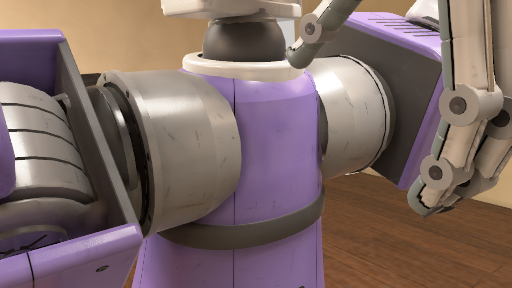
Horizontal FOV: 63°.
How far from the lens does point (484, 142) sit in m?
0.158

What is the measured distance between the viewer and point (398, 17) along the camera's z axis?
480 millimetres

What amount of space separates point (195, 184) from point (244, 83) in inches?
3.33

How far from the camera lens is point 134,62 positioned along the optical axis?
13.249 ft

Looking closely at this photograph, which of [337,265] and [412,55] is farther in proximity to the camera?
[337,265]

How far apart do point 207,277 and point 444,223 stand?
3.337 meters

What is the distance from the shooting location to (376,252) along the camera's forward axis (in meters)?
2.872

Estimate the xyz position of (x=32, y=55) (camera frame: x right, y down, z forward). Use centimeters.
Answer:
(-15.2, -6.0, 28.6)

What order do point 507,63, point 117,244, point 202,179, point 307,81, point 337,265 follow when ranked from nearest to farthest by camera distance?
point 507,63 → point 117,244 → point 202,179 → point 307,81 → point 337,265

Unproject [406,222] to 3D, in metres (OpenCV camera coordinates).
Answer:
(1.194, 0.623, 3.329)

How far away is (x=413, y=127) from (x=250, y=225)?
0.182 m

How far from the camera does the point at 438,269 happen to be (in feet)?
8.574

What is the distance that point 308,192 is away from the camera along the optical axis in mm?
362

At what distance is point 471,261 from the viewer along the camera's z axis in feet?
8.814

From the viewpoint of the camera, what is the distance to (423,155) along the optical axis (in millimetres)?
402

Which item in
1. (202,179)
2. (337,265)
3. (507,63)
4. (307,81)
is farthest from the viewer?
(337,265)

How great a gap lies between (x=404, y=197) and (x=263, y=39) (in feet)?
12.620

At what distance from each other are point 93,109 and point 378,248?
115.20 inches

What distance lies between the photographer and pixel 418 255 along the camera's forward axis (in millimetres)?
2800

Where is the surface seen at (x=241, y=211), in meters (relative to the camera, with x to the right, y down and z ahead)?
(-0.011, 0.053, 0.327)

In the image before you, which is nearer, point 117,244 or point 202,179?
point 117,244

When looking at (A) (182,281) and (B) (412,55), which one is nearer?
(A) (182,281)

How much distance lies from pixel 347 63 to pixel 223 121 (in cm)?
16.3
